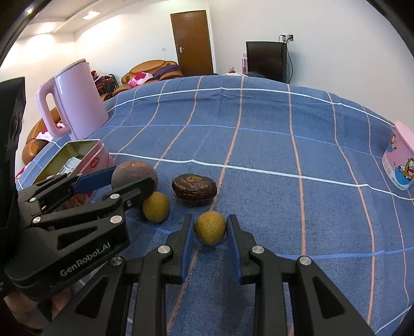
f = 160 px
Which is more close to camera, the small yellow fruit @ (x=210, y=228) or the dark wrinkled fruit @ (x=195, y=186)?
The small yellow fruit.
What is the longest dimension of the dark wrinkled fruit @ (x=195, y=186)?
0.04 meters.
